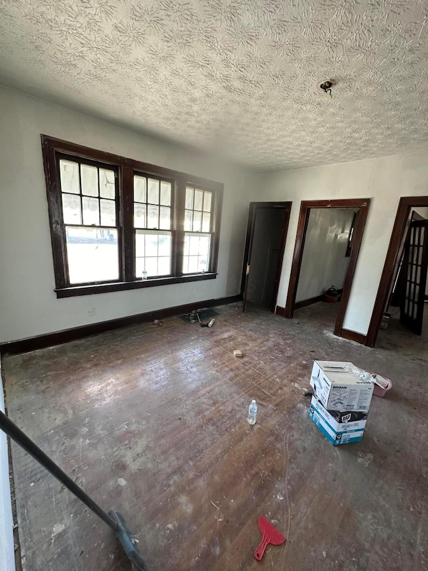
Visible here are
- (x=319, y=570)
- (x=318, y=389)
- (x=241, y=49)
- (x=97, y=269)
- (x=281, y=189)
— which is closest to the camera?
(x=319, y=570)

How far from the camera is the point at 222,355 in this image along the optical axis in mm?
2795

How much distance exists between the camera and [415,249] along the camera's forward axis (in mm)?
4020

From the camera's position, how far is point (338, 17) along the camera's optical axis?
3.77 ft

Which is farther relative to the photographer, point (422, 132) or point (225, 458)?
point (422, 132)

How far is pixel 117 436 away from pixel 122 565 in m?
0.70

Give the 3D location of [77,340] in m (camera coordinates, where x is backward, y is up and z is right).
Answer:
(-2.84, -0.70, -1.76)

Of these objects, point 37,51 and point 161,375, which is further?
point 161,375

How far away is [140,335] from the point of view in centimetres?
311

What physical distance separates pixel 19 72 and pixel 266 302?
4941 millimetres

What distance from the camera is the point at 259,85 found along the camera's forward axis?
5.69ft

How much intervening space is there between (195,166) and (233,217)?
3.89 ft

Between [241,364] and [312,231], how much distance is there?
3.23 metres

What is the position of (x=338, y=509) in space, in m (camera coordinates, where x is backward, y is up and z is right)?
(-1.29, -1.31, 0.73)

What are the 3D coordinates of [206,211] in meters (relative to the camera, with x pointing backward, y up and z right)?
(-3.98, 1.32, -0.13)

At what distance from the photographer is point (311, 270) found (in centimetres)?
488

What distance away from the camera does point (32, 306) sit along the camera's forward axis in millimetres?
2494

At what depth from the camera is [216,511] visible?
1.25m

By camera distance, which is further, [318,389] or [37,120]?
[37,120]

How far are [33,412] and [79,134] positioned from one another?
2788 mm

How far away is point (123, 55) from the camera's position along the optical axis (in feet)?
5.01

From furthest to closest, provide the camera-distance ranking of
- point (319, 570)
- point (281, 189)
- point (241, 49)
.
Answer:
1. point (281, 189)
2. point (241, 49)
3. point (319, 570)

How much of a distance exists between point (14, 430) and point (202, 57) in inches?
86.2
